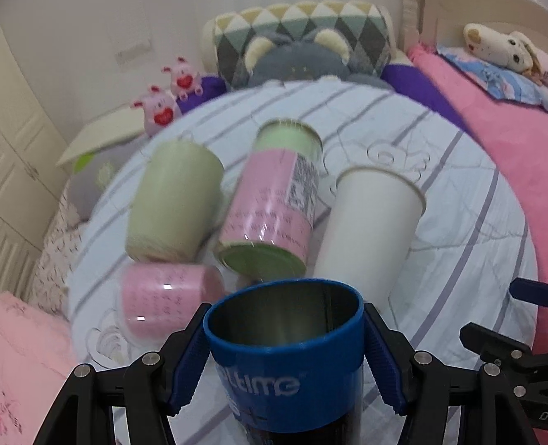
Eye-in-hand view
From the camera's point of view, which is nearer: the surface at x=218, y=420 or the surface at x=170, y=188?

the surface at x=218, y=420

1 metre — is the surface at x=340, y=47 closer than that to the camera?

yes

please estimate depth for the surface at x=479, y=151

approximately 0.241 metres

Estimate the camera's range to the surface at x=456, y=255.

approximately 0.175 metres

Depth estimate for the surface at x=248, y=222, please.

approximately 0.160 metres

